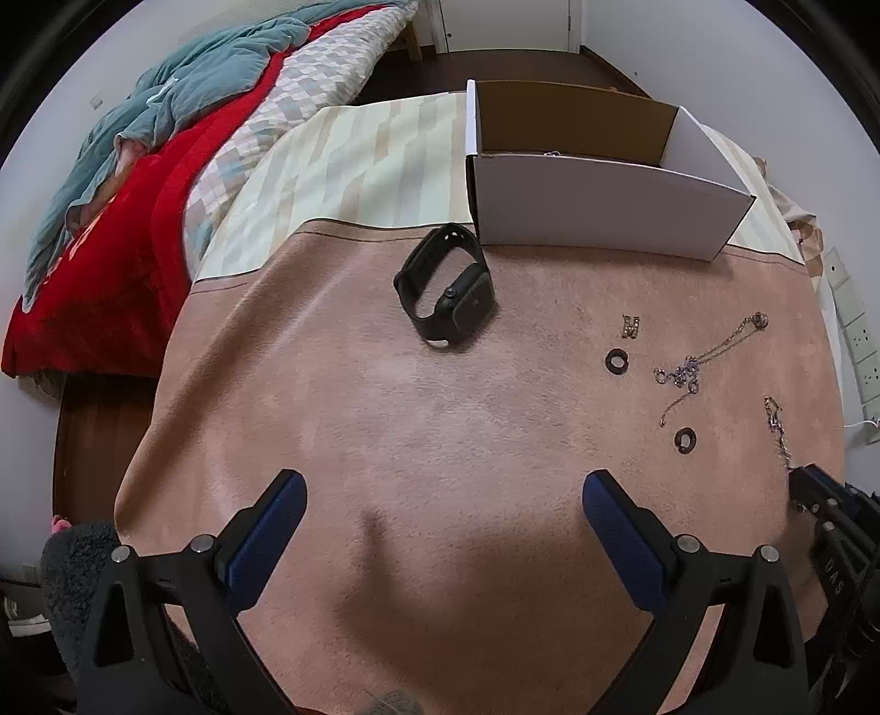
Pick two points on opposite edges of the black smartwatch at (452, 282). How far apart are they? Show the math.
Real size: about 5.1 cm
Endpoints: (404, 312), (486, 262)
Apparent size = sqrt((486 - 404)^2 + (312 - 262)^2) = 96 px
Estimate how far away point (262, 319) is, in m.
0.19
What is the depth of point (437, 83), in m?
1.18
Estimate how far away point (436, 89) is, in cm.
117.9
